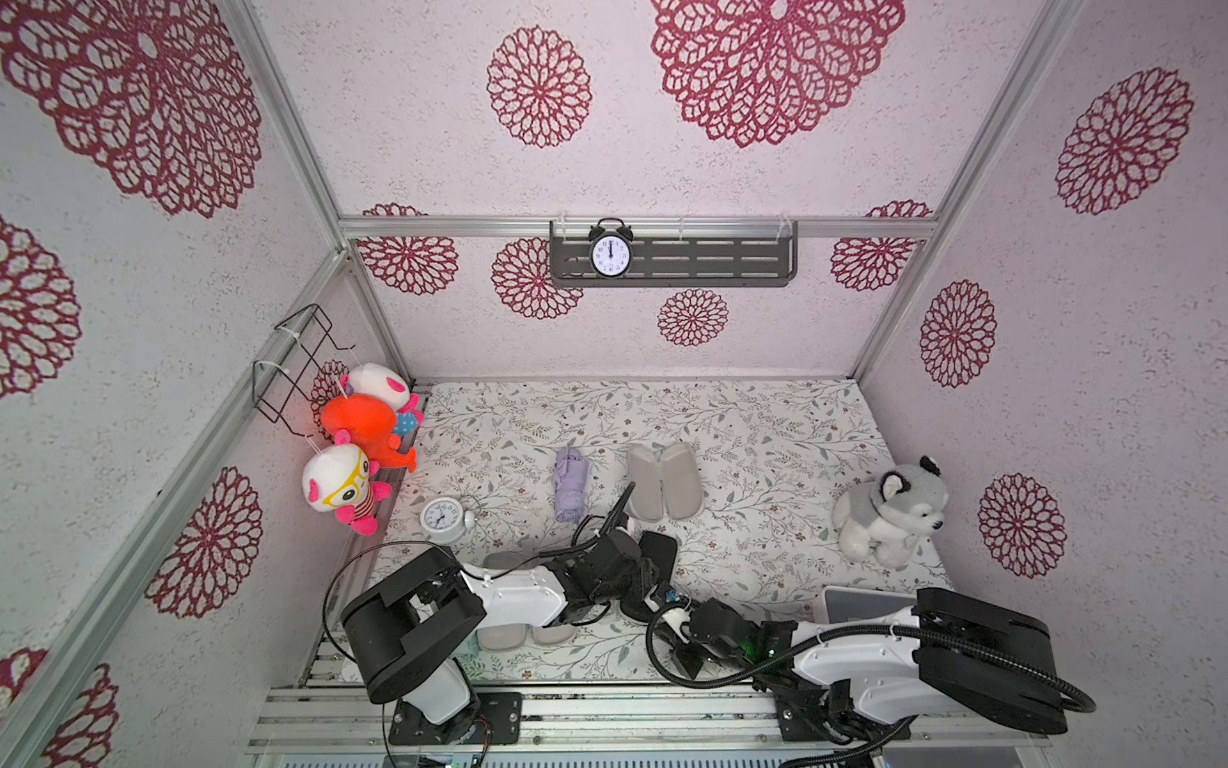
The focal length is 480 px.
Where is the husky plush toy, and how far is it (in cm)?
(880, 521), 86.0 cm
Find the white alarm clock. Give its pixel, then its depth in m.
(443, 519), 0.946 m
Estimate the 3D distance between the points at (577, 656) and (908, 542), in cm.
62.5
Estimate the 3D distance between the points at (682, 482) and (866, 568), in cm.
39.2
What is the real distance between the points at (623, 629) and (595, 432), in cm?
45.3
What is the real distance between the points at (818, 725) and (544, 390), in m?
0.887
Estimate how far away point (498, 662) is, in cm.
81.3
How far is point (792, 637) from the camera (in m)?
0.624
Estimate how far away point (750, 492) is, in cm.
103.3
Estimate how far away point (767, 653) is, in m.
0.648
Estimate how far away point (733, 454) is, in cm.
109.7
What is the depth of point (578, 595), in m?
0.651
